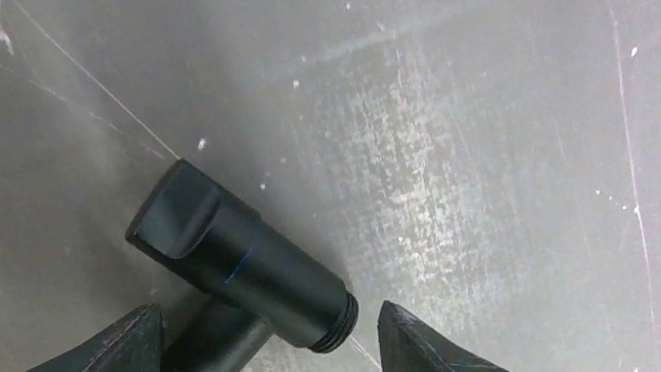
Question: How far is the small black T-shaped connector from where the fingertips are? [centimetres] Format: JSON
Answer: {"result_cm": 1.8}

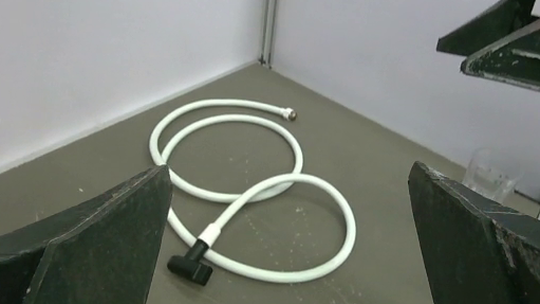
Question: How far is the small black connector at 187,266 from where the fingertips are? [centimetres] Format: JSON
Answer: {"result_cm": 43.8}

